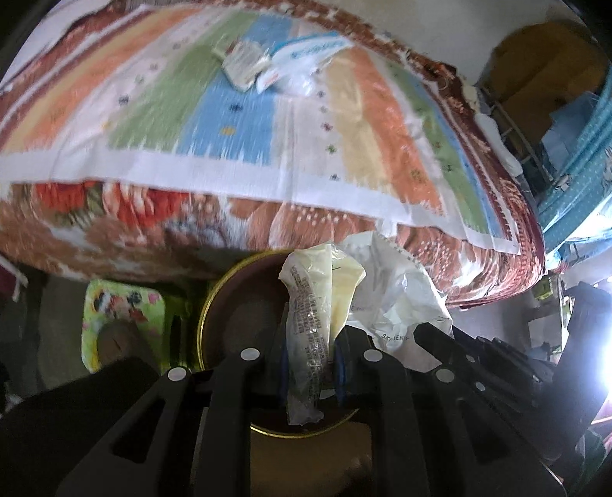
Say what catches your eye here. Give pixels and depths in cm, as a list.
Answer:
- bed [268, 125]: 29.9 cm
- bin [226, 307]: 26.2 cm

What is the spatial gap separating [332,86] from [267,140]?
0.27m

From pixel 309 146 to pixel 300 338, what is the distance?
0.28 metres

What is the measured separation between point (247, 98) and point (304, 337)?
1.195 ft

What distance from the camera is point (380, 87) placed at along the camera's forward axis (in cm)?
52.6

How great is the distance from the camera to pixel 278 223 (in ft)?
0.89

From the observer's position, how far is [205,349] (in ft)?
0.74

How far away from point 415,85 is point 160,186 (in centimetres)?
96.7

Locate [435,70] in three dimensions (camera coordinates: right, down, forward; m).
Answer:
(0.656, -0.919, 0.824)

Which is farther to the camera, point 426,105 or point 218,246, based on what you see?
point 426,105

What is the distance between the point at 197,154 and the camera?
0.795 feet

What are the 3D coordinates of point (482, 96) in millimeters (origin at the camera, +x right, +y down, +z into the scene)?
(1006, -890, 868)

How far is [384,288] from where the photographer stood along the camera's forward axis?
0.457 ft

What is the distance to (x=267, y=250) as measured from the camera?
289mm

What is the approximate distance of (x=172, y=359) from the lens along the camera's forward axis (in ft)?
1.50

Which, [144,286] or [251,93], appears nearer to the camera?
[251,93]

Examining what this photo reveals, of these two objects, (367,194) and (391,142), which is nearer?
(367,194)

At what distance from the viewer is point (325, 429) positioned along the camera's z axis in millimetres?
232
